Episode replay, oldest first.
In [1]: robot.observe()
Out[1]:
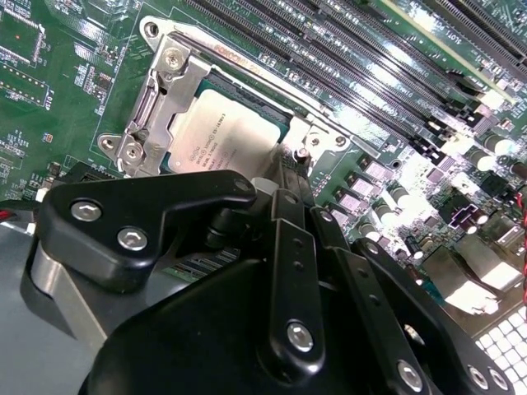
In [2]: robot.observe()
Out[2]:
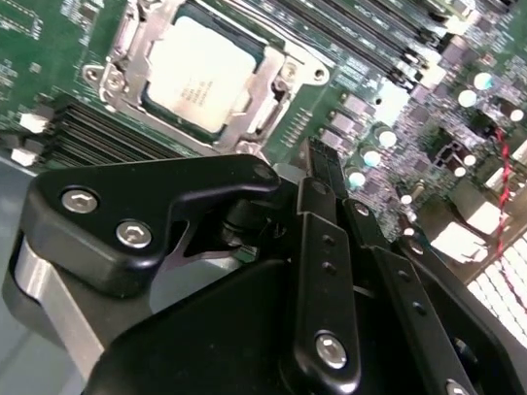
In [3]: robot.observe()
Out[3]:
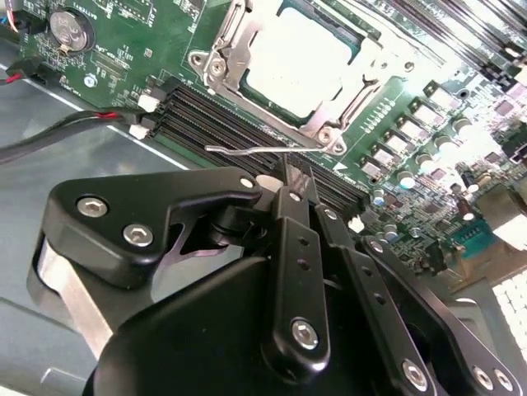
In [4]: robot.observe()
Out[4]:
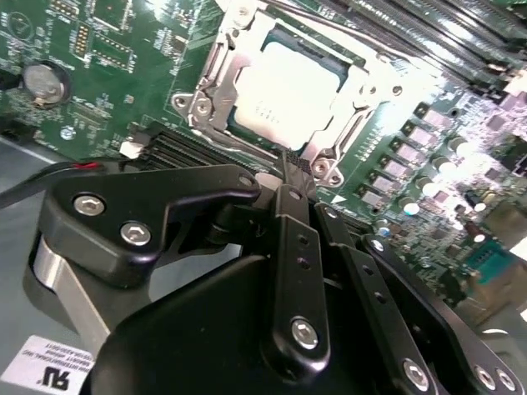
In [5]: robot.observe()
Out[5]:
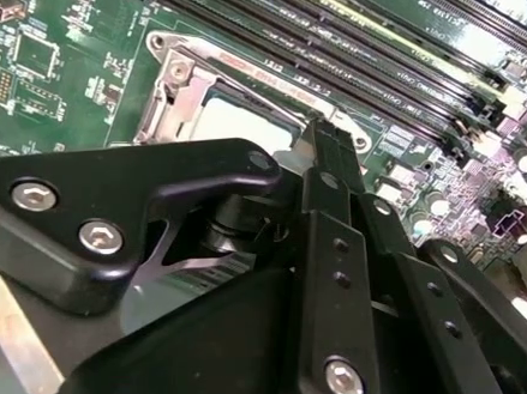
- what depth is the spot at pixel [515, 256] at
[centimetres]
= 22.5
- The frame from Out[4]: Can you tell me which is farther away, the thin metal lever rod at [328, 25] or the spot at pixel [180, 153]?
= spot at pixel [180, 153]
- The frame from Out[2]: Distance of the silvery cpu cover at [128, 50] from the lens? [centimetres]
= 17.5
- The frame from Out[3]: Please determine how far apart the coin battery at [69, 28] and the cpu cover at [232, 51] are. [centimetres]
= 9.0
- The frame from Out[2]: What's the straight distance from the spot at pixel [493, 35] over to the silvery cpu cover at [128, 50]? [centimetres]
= 16.5
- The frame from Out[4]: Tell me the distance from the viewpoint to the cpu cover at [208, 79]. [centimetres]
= 15.9
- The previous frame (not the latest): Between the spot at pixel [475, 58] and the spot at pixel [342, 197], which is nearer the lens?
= spot at pixel [475, 58]
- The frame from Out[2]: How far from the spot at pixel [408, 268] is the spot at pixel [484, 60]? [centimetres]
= 12.7
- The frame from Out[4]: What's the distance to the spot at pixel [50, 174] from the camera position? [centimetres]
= 14.6
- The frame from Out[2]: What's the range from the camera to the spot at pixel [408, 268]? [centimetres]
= 9.7
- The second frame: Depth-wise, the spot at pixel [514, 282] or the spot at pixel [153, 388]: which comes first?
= spot at pixel [153, 388]
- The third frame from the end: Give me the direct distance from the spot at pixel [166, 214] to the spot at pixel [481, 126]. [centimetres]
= 17.1
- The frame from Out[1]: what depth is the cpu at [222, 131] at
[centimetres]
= 14.3
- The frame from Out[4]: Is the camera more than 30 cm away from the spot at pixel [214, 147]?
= no
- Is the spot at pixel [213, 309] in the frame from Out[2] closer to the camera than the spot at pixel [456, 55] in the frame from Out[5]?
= yes
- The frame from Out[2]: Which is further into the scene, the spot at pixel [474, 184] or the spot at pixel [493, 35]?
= spot at pixel [474, 184]
